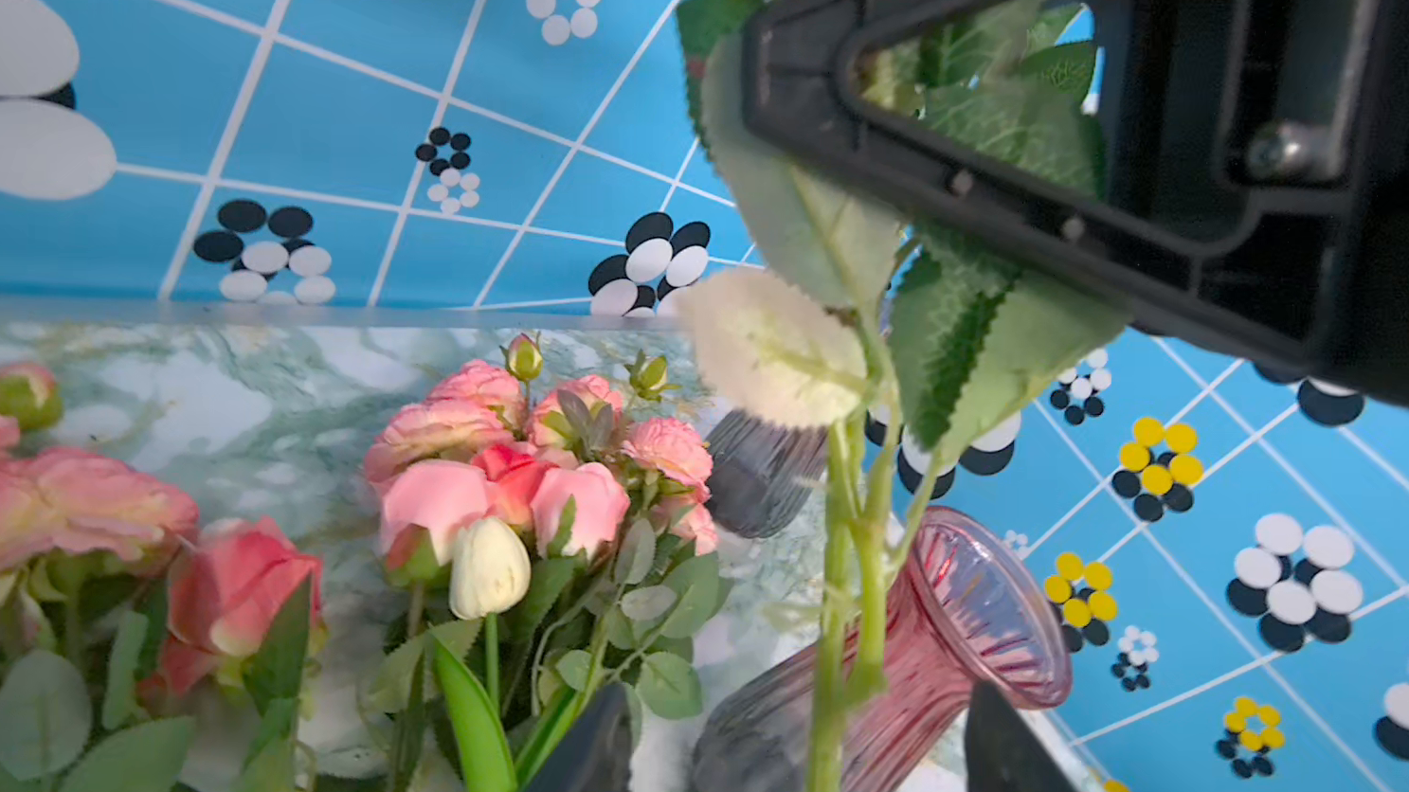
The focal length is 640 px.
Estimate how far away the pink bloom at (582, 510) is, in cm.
36.5
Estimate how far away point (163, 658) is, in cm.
25.7
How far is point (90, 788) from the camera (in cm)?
22.0
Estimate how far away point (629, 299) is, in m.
0.732
